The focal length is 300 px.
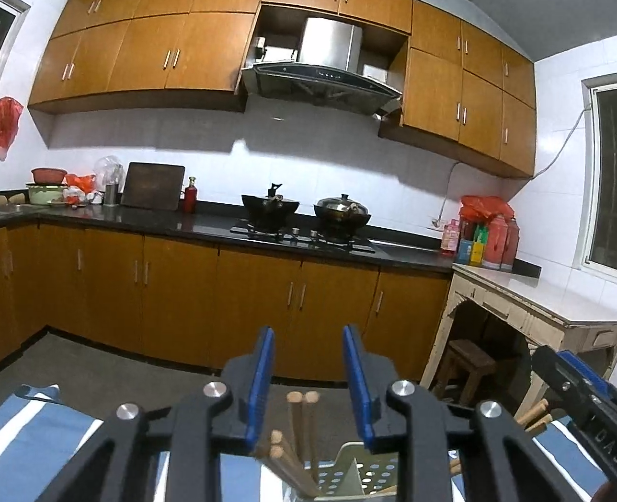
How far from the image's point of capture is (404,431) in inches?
2.49

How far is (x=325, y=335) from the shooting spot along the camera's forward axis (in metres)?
1.44

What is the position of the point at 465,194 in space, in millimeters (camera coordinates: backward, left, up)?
(-1974, -1183, 437)

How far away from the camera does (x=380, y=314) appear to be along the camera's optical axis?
1.44 meters

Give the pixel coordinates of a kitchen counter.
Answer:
(195, 223)

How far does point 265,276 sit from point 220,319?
316 millimetres

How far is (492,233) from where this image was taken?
1.69 meters

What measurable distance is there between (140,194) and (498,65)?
8.589 ft

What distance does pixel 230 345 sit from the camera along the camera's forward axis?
1404mm

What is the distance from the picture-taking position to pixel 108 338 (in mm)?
1329

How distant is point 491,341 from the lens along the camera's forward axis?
4.282 feet

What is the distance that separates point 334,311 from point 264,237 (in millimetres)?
490

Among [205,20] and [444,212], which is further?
[444,212]

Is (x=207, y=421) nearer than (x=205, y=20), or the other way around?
(x=207, y=421)

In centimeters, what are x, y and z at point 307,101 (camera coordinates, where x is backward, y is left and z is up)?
(-171.6, 0.8, 95.5)

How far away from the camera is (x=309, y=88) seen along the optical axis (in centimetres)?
148.8

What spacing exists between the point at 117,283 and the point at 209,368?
67.6cm
